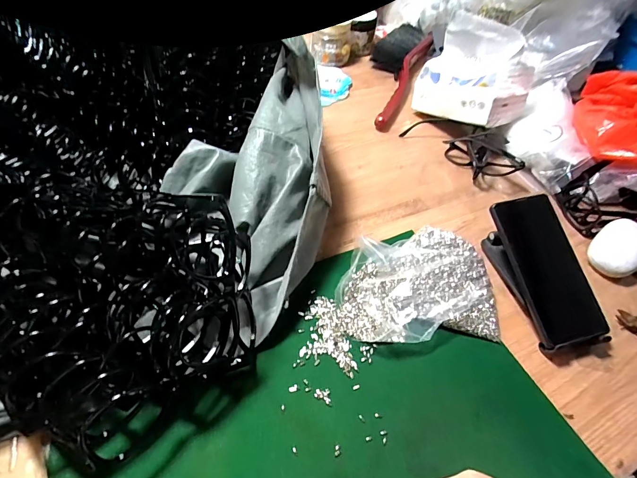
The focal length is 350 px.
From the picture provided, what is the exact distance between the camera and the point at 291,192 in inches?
15.65

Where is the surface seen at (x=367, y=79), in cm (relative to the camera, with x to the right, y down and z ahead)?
(10.3, -33.3, 73.4)

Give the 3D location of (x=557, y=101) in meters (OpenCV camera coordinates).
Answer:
(0.392, -0.226, 0.578)

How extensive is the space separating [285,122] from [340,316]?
9.42 inches

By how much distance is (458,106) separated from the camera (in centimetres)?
56.3

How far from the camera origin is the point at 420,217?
0.492 metres

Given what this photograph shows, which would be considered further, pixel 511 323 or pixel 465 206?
pixel 465 206

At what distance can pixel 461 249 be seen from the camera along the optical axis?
0.409 metres

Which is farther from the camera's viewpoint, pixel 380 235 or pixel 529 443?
pixel 380 235

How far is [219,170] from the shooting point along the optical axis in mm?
401

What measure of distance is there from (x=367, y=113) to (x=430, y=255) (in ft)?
1.113

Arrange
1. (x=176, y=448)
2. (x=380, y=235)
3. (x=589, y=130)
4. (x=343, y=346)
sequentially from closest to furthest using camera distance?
(x=176, y=448) < (x=343, y=346) < (x=380, y=235) < (x=589, y=130)

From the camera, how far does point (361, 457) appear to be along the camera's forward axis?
302mm

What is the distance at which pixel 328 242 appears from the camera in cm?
45.2

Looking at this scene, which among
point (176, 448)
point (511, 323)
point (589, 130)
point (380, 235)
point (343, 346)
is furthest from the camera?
point (589, 130)

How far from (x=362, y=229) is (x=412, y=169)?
154mm

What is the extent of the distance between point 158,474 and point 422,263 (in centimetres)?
32.0

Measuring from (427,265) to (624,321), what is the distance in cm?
23.4

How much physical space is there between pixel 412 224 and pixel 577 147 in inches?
11.95

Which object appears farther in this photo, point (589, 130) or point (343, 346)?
point (589, 130)

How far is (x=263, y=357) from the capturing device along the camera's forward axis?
34.9 cm

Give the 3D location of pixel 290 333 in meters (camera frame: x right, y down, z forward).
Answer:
(-0.029, 0.099, 0.368)

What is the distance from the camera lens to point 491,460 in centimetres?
30.8
